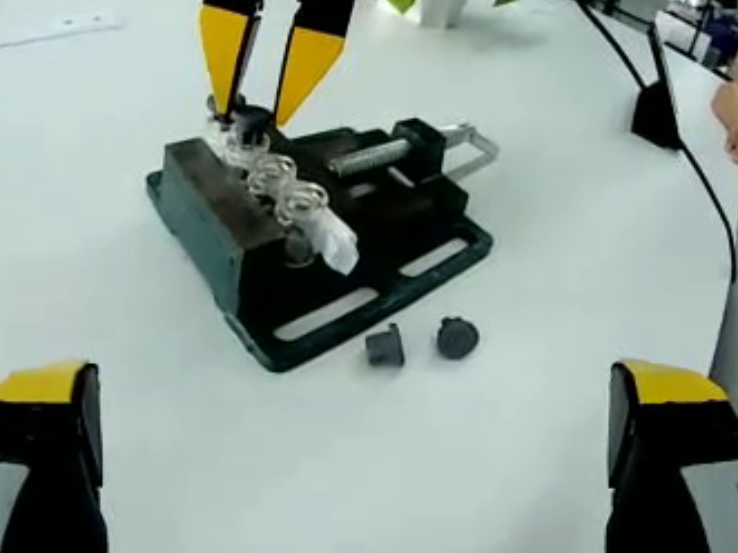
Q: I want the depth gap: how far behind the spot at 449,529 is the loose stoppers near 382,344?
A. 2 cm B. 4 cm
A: B.
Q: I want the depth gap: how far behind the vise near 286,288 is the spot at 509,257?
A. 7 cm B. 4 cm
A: A.
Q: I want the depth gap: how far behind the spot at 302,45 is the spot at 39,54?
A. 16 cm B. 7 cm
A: A.
